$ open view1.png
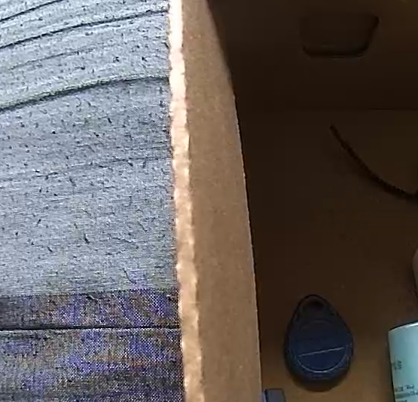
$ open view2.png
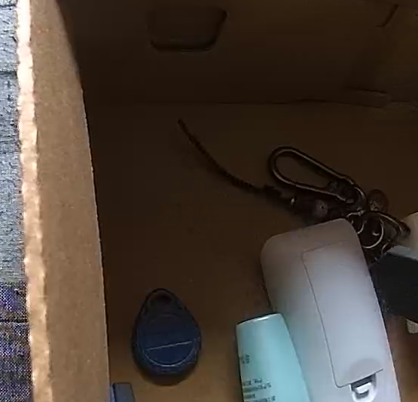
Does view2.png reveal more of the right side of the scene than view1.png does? yes
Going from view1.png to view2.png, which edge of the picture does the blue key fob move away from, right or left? right
